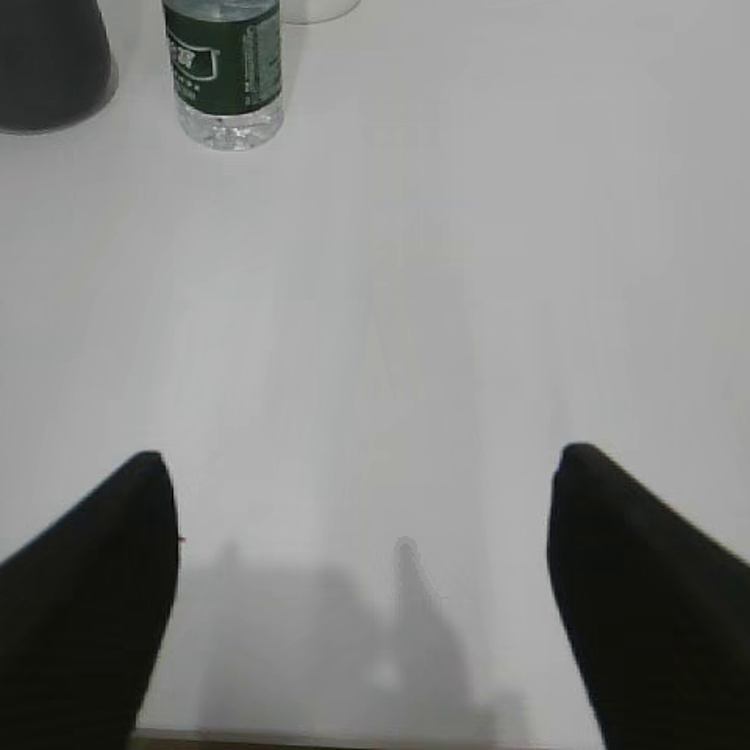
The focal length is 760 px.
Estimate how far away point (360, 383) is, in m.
0.331
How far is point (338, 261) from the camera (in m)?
0.370
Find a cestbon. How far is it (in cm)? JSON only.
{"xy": [222, 71], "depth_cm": 36.9}
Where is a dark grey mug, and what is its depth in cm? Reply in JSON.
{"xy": [16, 64], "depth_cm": 37.4}
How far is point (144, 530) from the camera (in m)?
0.101
